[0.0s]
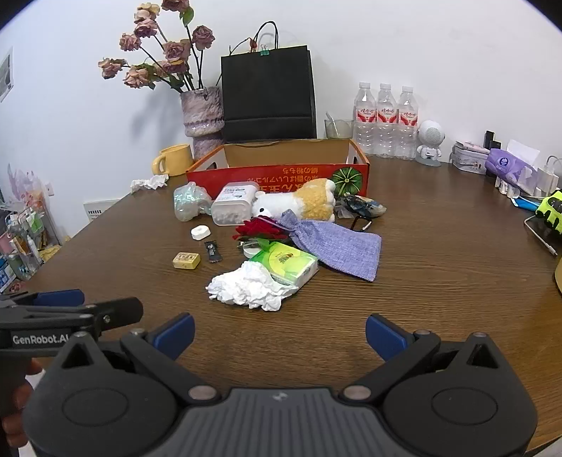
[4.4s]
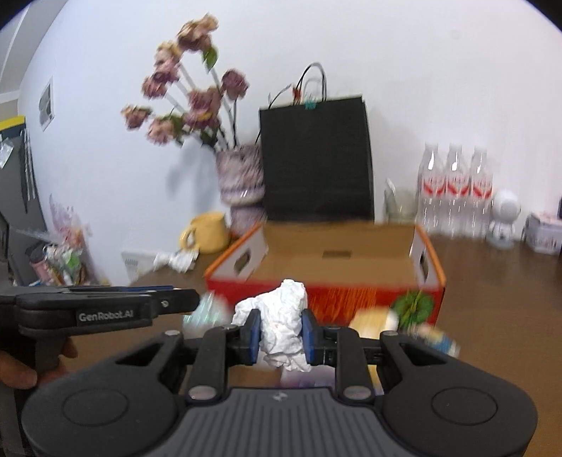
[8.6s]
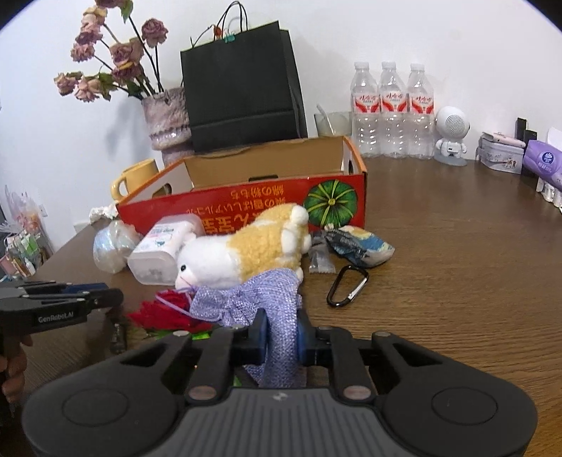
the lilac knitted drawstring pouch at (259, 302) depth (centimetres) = 13.7
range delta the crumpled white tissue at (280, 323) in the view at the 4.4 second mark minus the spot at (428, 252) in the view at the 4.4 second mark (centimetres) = -23.3
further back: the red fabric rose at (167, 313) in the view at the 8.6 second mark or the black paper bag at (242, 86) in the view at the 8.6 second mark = black paper bag
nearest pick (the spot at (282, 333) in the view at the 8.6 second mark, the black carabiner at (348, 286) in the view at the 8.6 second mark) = spot at (282, 333) in the view at the 8.6 second mark
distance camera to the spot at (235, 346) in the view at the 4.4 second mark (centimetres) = 8.7
